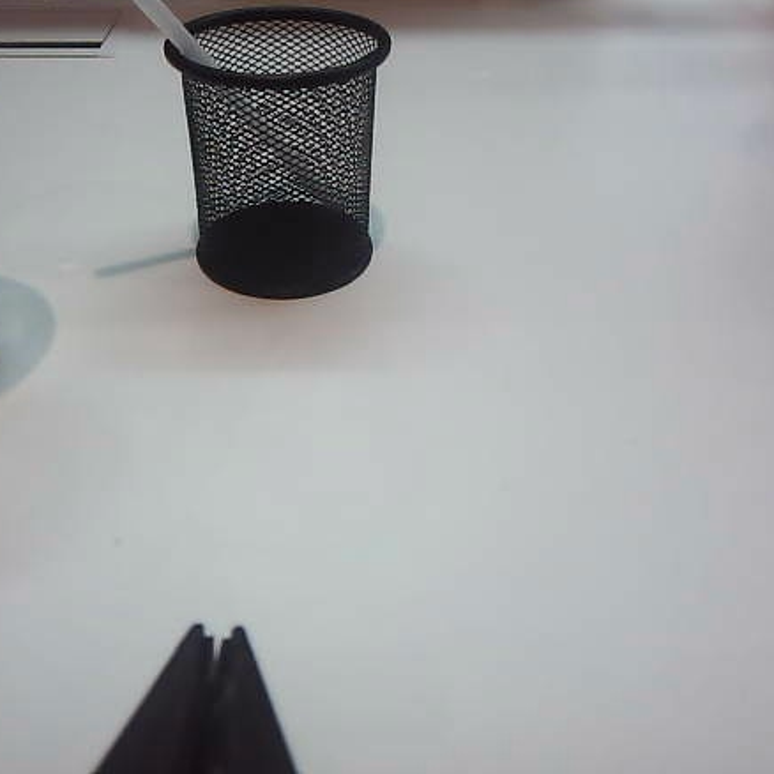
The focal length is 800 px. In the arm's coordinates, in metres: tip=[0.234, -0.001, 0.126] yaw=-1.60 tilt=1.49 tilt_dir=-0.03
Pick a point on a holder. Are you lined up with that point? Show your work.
Holder: at (281, 138)
Going straight down, the gripper lands: below the image
Gap right in the image: about -0.001 m
Gap up in the image: about 0.257 m
Image right, in the arm's axes = (cos(yaw), sin(yaw)) = (cos(-1.60), sin(-1.60)) = (-0.029, -1.000)
Image up, in the arm's axes = (-sin(yaw), cos(yaw)) = (1.000, -0.029)
Move = gap right * image right + gap up * image up = -0.001 * (-0.029, -1.000) + 0.257 * (1.000, -0.029) = (0.257, -0.006) m
New position = tip + move = (0.234, -0.001) + (0.257, -0.006) = (0.491, -0.007) m
Length of the move = sqrt(0.257^2 + (-0.006)^2) = 0.257 m
Lined up (within 0.02 m)? 0.257 >= 0.02, so no
